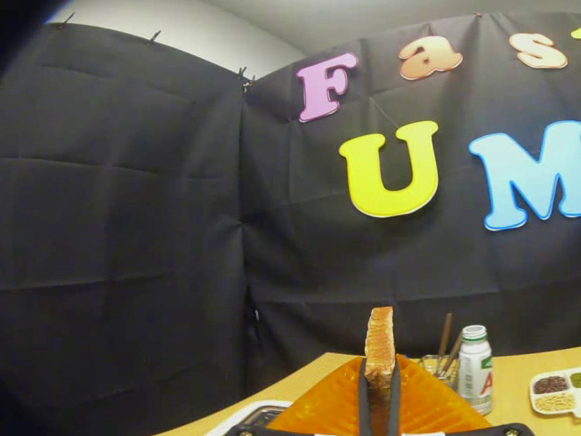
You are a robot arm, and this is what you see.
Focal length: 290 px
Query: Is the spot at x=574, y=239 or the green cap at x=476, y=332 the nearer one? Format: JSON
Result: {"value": "green cap at x=476, y=332"}
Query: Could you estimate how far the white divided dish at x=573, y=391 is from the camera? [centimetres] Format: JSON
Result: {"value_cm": 20.3}
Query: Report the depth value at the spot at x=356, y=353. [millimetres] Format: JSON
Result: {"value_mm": 737}
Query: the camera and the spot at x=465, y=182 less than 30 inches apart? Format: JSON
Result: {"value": true}
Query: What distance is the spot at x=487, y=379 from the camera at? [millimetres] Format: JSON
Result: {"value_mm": 283}
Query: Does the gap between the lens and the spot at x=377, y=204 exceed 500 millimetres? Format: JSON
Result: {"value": true}
